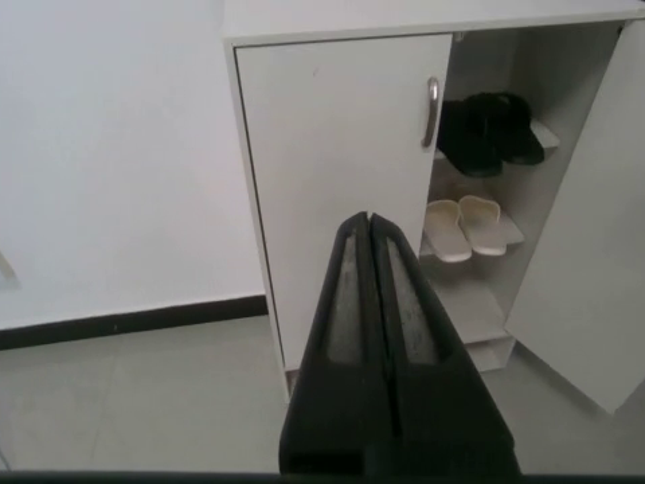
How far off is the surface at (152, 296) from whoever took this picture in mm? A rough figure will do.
around 1083 millimeters

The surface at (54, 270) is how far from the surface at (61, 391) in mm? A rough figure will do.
around 292 millimeters

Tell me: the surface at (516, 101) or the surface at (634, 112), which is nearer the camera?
the surface at (634, 112)

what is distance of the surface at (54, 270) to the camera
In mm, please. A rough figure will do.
around 990 millimeters

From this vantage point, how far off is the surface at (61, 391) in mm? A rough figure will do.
around 1037 millimeters

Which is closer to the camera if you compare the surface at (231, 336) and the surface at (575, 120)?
the surface at (575, 120)

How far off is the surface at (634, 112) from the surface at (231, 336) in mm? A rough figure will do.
around 952 millimeters

